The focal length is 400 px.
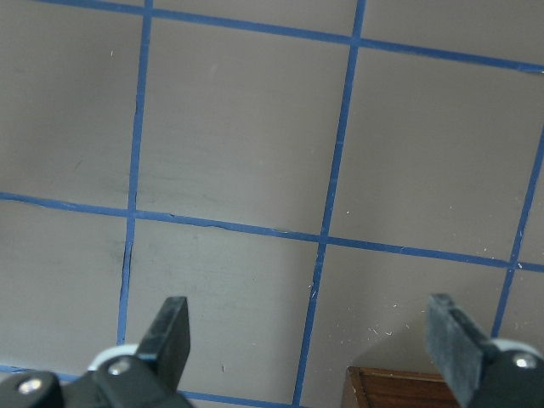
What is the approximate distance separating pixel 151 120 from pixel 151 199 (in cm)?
9.5

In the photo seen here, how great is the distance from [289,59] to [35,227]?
1.222ft

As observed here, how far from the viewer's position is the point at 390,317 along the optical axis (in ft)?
1.669

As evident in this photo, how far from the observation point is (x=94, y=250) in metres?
0.497

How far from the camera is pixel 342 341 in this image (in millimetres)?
515

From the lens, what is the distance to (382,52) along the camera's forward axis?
17.97 inches

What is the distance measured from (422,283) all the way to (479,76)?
258 millimetres

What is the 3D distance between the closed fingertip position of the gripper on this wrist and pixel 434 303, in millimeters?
49

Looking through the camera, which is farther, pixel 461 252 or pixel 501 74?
pixel 461 252

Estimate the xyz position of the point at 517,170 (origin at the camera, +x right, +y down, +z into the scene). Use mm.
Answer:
(287, -39, 477)

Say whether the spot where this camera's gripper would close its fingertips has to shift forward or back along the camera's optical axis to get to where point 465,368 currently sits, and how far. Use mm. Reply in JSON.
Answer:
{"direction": "back", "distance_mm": 49}

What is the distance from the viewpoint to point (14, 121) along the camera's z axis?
0.472 meters

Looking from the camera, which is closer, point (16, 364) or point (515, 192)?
point (515, 192)

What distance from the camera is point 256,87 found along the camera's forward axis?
464 millimetres

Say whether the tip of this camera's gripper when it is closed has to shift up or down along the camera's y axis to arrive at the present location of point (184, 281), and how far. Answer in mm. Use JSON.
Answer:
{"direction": "down", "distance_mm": 61}

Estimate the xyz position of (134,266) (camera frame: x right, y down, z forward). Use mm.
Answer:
(-182, 80, 500)

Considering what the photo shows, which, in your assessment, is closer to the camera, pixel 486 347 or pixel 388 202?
pixel 486 347

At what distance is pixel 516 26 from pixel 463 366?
473 millimetres

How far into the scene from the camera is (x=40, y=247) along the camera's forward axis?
497 mm

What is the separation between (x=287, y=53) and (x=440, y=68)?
17.8 centimetres

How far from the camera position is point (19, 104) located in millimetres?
469

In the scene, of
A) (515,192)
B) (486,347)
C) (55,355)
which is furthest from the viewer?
(55,355)

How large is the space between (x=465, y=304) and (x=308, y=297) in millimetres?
200

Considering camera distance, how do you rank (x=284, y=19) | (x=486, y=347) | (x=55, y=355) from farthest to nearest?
(x=55, y=355), (x=284, y=19), (x=486, y=347)

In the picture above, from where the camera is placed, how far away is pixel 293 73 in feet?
1.513

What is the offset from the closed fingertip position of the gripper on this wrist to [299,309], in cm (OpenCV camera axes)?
(1.5, 9.8, 34.9)

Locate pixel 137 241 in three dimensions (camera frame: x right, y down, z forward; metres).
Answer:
(-0.176, 0.049, 0.495)
